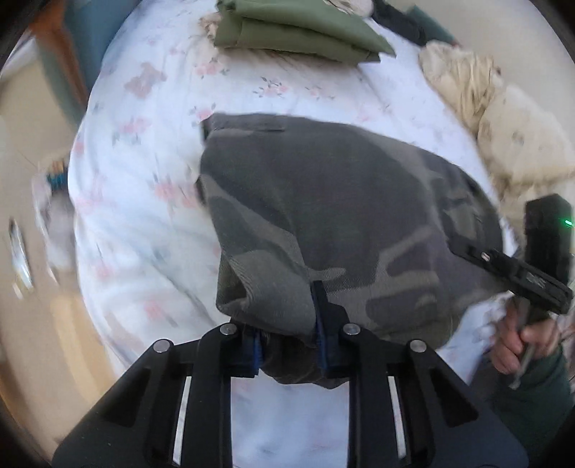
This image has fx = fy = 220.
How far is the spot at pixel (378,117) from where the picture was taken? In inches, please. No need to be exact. 13 inches
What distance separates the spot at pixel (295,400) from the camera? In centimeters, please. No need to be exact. 18 centimeters
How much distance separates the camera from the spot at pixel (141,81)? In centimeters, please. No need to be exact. 19 centimeters
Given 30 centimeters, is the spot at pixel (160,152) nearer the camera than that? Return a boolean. true
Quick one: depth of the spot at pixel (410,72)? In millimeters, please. 502 millimeters
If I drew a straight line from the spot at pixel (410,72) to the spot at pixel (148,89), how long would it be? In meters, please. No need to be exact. 0.74 meters
